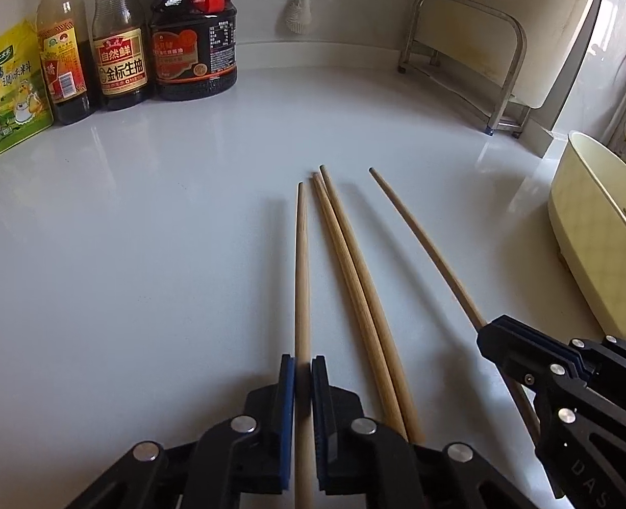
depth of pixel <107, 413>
about 10.7 cm
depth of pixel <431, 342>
about 15.1 cm
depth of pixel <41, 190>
about 20.0 cm
